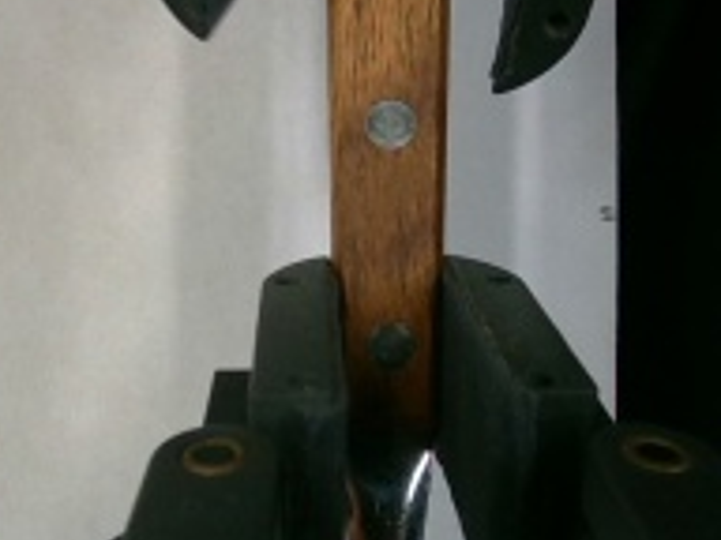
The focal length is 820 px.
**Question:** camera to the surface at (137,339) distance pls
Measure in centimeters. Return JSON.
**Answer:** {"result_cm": 15.4}

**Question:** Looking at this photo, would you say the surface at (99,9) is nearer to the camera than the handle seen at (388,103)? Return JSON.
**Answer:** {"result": false}

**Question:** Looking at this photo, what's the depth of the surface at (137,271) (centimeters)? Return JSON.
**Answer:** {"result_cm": 15.5}

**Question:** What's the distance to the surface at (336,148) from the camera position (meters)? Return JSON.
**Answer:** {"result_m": 0.085}

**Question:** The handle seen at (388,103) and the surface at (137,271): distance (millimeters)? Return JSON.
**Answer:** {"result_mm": 86}

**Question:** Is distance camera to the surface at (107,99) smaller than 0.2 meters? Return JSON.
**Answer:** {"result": true}

